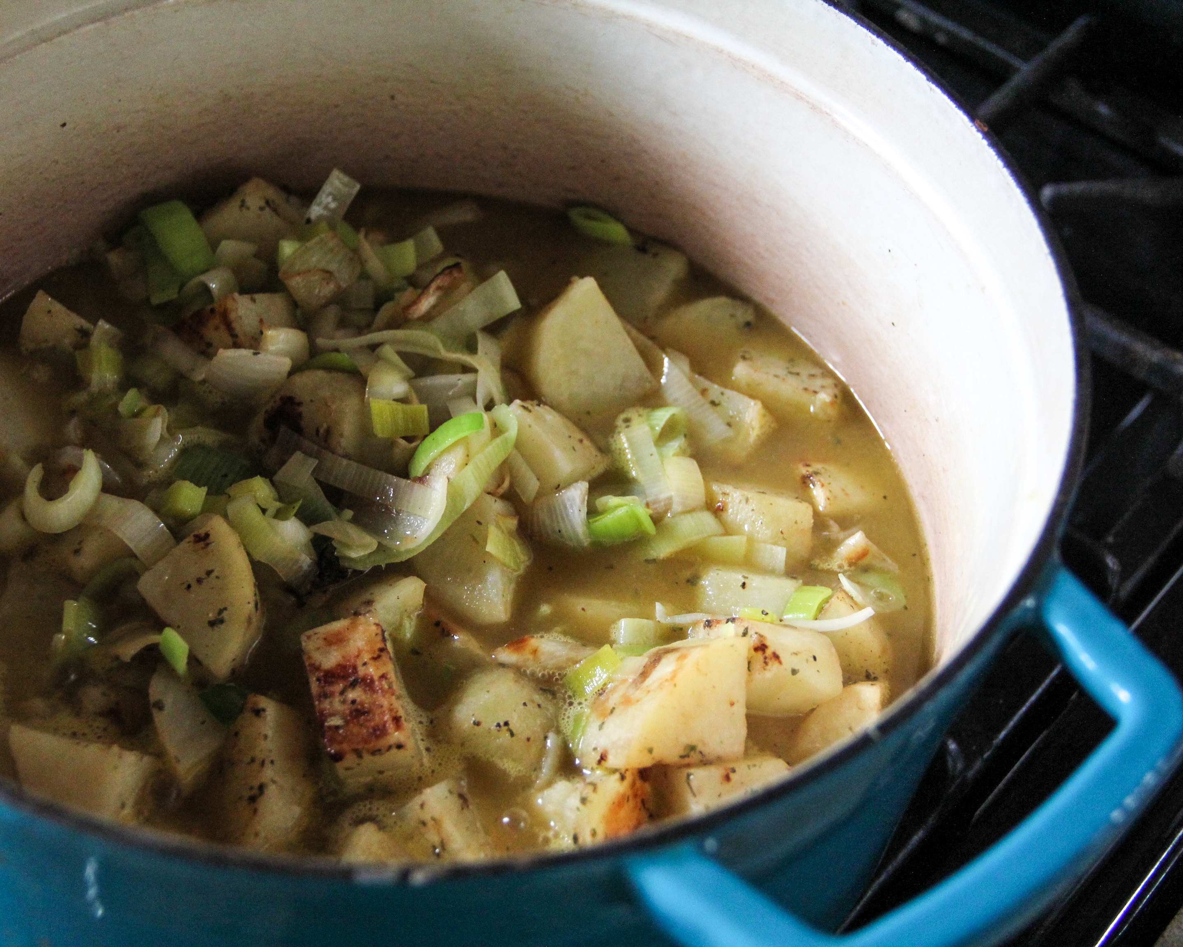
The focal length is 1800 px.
Q: What distance separates the potato chunk near [361, 702] from the camera in millimetres? Roughly is fine.
A: 338 millimeters
Q: Please report the distance between the lens and the white leek slice near [424, 348]. [millimetres] Roughly is fine.
A: 404 millimeters
